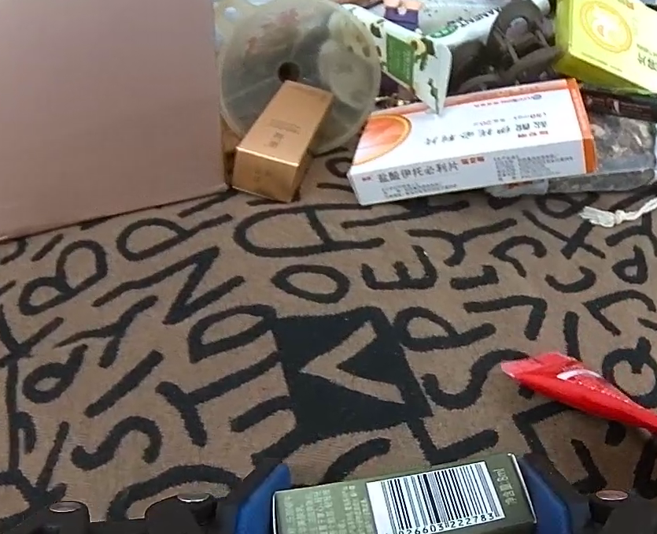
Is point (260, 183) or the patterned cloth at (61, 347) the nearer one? The patterned cloth at (61, 347) is closer.
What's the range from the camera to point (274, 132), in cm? Around 28.3 centimeters.
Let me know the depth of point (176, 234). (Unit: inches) I'd say 10.3 inches.
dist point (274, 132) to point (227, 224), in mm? I get 53 millimeters.
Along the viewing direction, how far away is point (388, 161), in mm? Roughly 272 millimeters.
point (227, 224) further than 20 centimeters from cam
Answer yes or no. Yes
